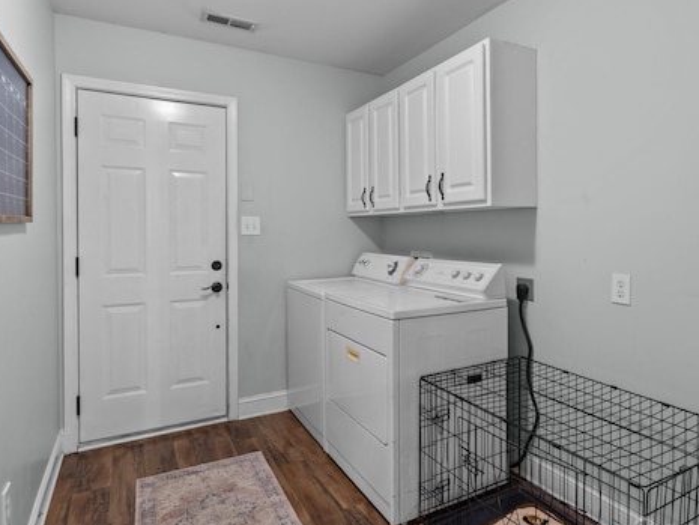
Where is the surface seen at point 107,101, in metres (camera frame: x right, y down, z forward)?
(-1.37, -0.92, 2.81)

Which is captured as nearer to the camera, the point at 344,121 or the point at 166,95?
the point at 166,95

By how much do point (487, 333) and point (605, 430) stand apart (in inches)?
24.7

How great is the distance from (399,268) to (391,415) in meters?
1.16

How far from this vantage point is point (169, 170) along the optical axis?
295 cm

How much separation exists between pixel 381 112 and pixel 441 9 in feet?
2.20

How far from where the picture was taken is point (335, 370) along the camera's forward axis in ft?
8.26

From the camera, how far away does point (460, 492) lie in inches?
85.8

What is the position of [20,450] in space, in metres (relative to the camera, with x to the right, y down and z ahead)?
(-1.18, 0.67, 1.80)

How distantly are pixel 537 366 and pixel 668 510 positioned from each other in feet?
2.49

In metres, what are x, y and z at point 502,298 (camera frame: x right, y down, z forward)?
(0.75, 0.17, 2.30)

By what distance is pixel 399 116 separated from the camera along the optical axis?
2.78 meters

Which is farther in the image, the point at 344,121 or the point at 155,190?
the point at 344,121

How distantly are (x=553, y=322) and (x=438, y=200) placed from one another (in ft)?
2.72

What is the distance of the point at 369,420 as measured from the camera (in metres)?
2.19

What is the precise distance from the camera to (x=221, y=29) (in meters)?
2.85

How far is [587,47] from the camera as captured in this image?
6.63 feet

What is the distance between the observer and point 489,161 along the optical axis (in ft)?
7.08

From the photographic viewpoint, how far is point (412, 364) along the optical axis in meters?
2.04

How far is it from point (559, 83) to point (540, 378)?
1396 mm
